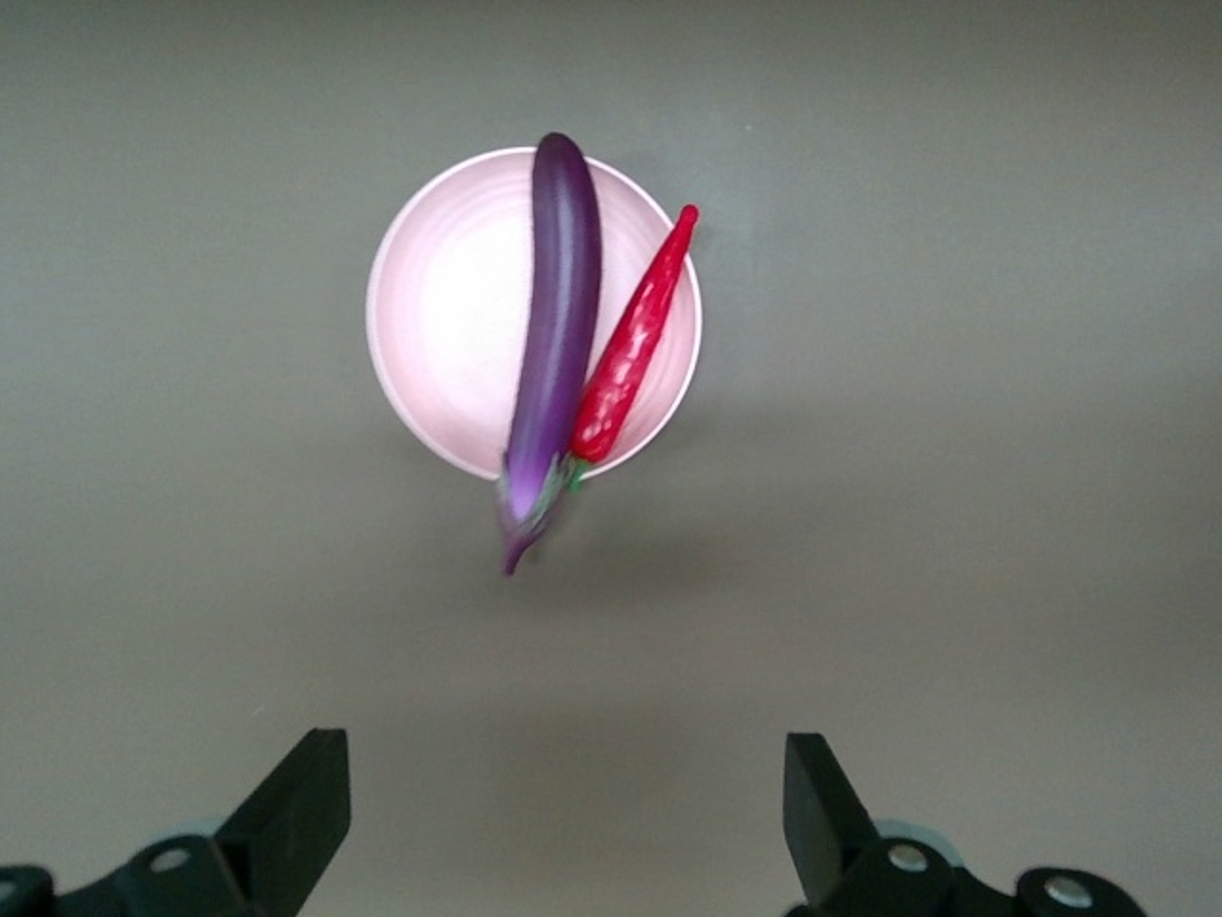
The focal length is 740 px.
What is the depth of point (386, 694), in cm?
51.1
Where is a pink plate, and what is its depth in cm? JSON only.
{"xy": [447, 306], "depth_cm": 45.8}
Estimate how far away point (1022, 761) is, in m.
0.523
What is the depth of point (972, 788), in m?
0.526
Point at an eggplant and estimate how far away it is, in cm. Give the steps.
Location: (566, 228)
Endpoints: (531, 544), (575, 143)
Size in the image = √((575 − 531)² + (544 − 143)²) = 403 px
Actual size ≈ 22.7 cm
Depth = focal length × actual size ÷ size in the image = 740 × 22.7 ÷ 403 = 41.7 cm
